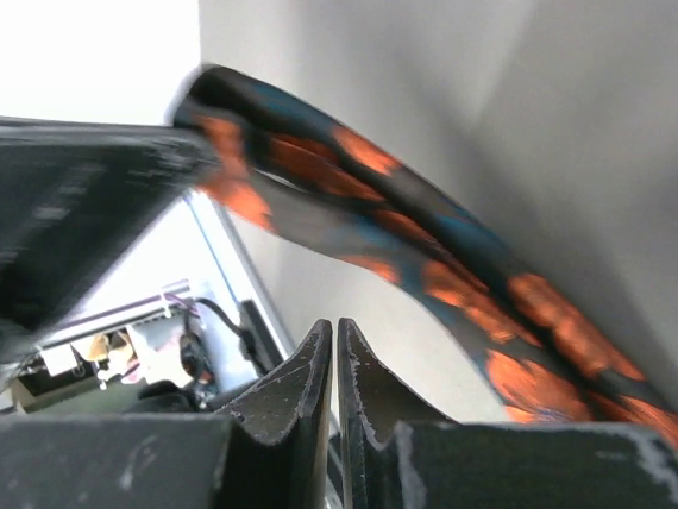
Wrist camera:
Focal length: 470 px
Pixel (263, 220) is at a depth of 14.8 cm.
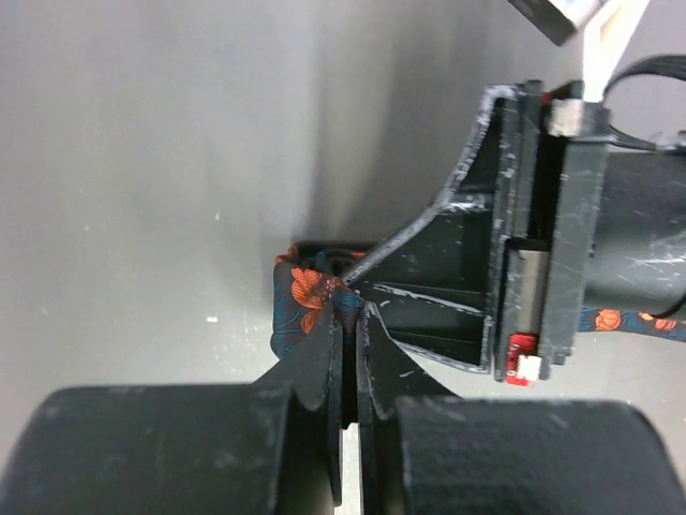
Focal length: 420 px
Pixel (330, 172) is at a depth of 19.7 cm.
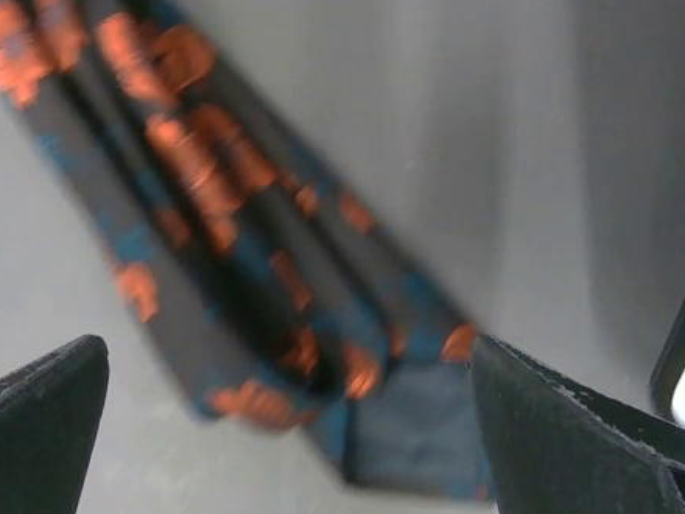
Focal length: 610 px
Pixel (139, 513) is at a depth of 25.5 cm.
